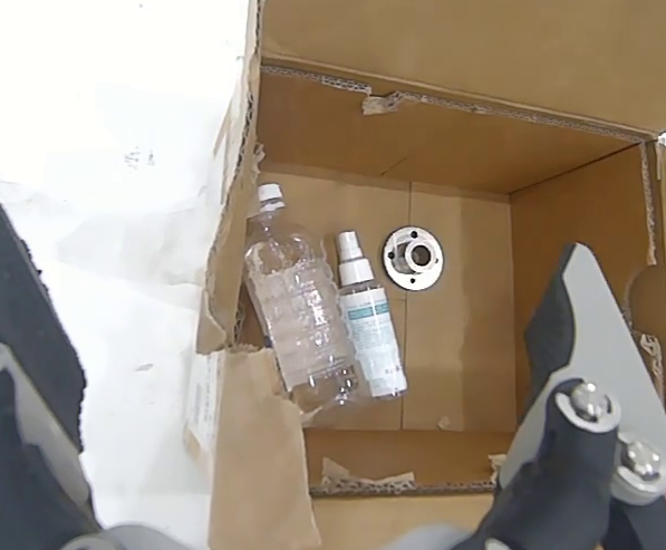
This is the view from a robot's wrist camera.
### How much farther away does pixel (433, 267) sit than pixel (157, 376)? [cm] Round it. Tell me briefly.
8cm behind.

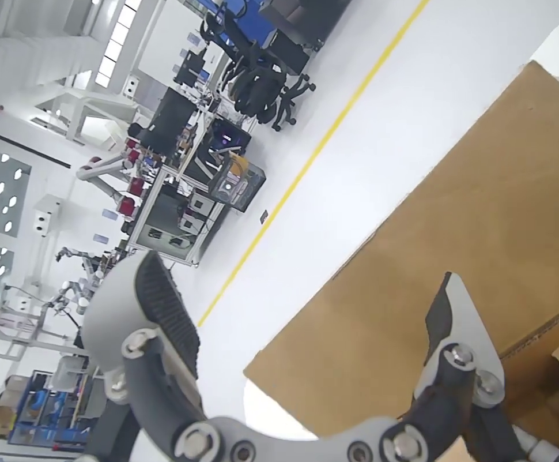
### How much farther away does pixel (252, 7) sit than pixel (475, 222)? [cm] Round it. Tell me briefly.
322cm behind.

